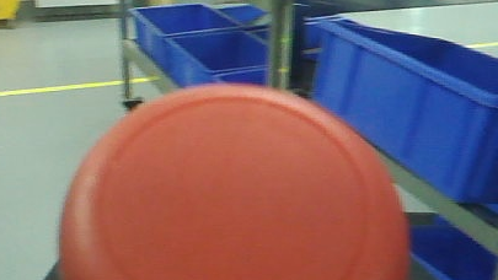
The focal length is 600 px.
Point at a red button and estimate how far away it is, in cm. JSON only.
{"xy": [235, 243], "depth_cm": 7.3}
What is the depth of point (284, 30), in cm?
132.7
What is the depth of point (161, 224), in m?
0.074
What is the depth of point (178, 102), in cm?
8.5
